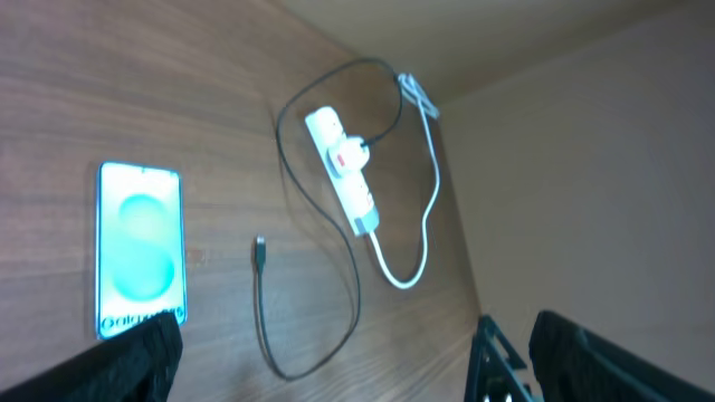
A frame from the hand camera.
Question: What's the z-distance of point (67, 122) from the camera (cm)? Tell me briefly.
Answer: The estimated depth of point (67, 122) from the camera is 30cm.

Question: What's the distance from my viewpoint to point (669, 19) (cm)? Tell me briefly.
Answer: The estimated depth of point (669, 19) from the camera is 76cm.

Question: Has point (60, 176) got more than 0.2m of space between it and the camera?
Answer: Yes

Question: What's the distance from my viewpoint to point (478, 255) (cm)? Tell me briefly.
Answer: The estimated depth of point (478, 255) from the camera is 97cm.

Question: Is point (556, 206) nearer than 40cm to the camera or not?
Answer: No

